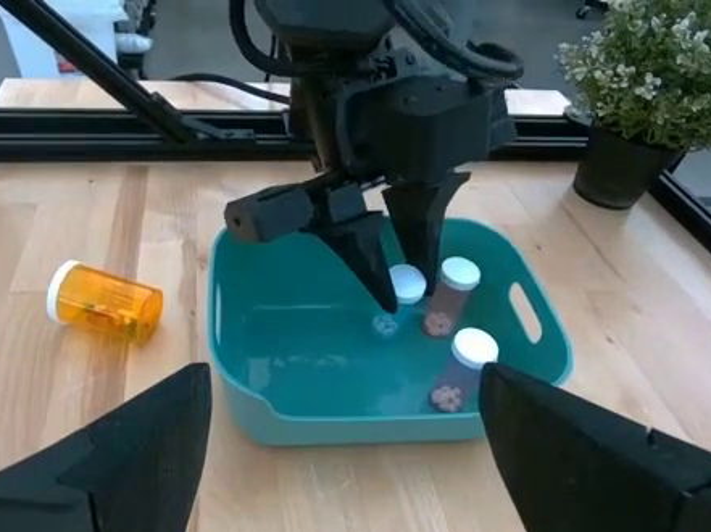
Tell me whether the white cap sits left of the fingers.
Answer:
no
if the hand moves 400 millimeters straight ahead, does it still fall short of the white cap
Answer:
no
